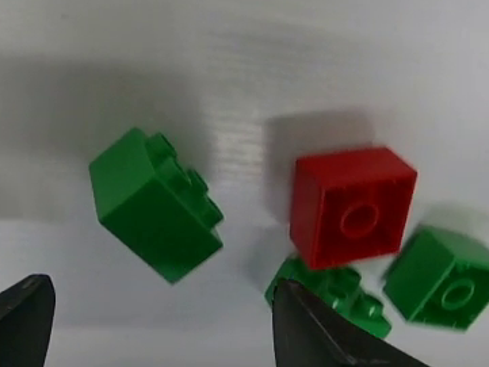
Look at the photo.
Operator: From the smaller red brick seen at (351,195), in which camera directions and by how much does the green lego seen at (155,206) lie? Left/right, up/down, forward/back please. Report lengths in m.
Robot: left: 0.059 / down: 0.005 / back: 0.027
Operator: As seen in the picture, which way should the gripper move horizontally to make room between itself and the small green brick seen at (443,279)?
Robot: left
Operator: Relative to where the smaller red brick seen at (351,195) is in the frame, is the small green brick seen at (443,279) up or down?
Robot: down
